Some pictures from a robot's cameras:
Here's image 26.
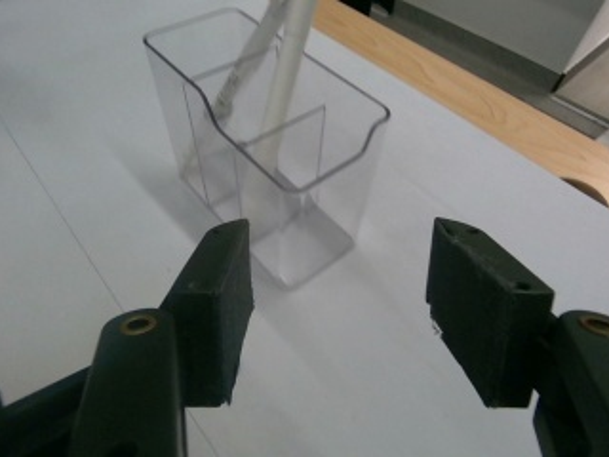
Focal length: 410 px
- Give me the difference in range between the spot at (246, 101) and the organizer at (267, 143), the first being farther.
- Seen from the camera, the spot at (246, 101) lies further off than the organizer at (267, 143) by about 41 mm.
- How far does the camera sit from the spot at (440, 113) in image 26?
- Measured from the camera, the spot at (440, 113) in image 26 is 353 mm away.
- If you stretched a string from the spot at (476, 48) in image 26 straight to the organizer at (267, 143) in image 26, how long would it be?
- distance from the spot at (476, 48) in image 26 to the organizer at (267, 143) in image 26 is roughly 1658 mm
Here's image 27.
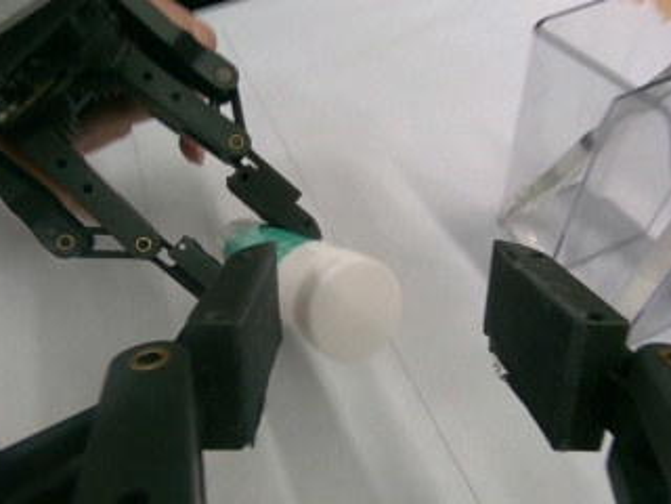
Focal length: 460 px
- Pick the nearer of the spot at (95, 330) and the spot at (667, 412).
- In the comparison between the spot at (95, 330) and the spot at (667, 412), the closer to the camera is the spot at (667, 412).
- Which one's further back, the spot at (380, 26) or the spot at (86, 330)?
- Comparing the spot at (380, 26) with the spot at (86, 330), the object at greater depth is the spot at (380, 26).
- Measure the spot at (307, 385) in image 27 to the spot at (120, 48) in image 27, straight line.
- A string stretched from the spot at (307, 385) in image 27 to the spot at (120, 48) in image 27 would measure 140 mm.
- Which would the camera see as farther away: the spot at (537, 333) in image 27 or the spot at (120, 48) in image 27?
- Of the pair the spot at (537, 333) in image 27 and the spot at (120, 48) in image 27, the one farther out is the spot at (120, 48) in image 27.
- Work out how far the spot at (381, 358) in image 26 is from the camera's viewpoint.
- Looking through the camera, the spot at (381, 358) in image 26 is about 219 mm away.
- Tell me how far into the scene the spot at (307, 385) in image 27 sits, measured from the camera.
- The spot at (307, 385) in image 27 lies at roughly 193 mm from the camera.
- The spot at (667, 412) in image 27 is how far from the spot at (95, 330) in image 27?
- From the spot at (95, 330) in image 27 to the spot at (667, 412) in image 27 it is 235 mm.
